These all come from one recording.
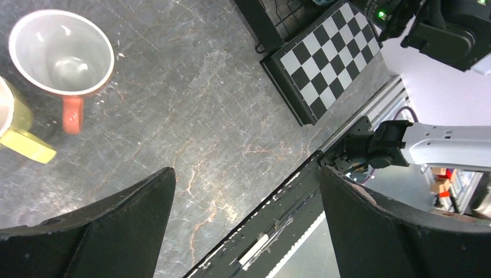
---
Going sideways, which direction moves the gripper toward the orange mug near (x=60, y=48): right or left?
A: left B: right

A

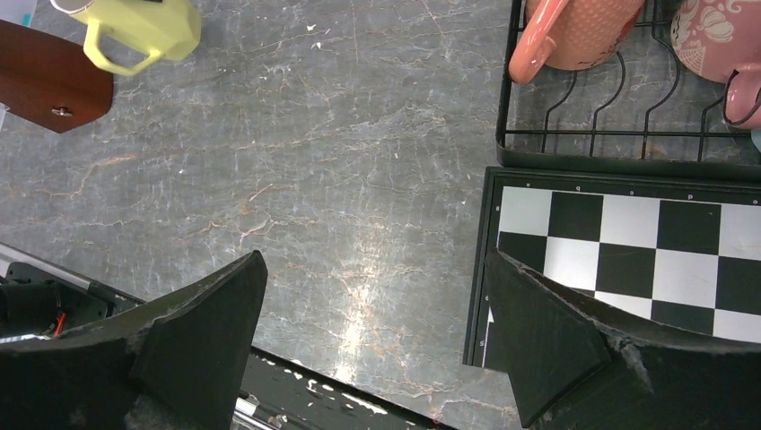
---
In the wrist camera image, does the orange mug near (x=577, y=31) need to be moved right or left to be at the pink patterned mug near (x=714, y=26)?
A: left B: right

B

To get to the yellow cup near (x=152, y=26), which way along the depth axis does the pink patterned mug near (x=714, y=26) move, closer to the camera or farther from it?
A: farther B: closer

A

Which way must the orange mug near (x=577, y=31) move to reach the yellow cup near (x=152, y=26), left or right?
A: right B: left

B

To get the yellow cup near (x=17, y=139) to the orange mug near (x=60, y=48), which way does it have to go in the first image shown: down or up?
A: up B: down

A

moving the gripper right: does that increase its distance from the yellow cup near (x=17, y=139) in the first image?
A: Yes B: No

A

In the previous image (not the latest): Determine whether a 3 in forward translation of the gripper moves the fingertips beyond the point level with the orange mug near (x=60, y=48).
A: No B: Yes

A

